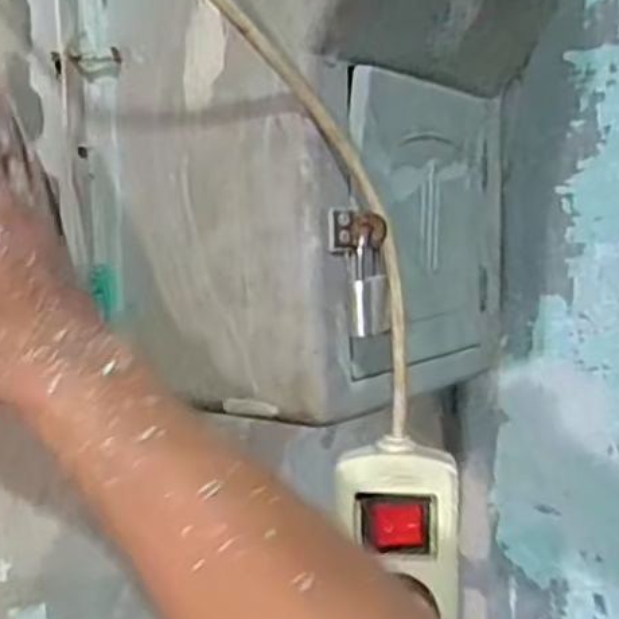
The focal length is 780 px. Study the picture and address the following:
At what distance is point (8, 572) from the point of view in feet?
1.346

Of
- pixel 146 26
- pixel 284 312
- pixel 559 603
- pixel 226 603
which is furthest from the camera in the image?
pixel 559 603

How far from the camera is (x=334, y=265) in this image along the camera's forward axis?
362 mm

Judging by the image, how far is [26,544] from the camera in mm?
417

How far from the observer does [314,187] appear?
350 millimetres

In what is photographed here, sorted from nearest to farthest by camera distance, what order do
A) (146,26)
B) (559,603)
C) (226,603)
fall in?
(226,603)
(146,26)
(559,603)

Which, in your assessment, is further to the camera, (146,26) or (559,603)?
(559,603)

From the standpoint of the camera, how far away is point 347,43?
1.163 feet

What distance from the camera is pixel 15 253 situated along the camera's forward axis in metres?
0.328

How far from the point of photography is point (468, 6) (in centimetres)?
40.2

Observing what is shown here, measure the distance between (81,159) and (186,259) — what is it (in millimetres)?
90

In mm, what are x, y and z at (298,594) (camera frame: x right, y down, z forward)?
(-4, 93, 252)

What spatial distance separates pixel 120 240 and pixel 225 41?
0.126 metres

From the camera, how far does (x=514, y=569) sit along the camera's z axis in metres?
0.800

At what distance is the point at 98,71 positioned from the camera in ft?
1.410

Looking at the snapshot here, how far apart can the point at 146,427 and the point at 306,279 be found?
10.2cm

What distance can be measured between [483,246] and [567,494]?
379 millimetres

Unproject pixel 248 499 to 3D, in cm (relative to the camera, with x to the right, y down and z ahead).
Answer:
(-2.2, 7.0, 28.2)

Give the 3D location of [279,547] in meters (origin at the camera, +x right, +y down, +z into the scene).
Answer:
(-0.011, 0.082, 0.267)

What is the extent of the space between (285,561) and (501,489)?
58.9cm

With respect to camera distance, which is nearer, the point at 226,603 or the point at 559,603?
the point at 226,603

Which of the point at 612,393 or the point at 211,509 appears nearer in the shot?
the point at 211,509

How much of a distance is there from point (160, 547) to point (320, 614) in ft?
0.210
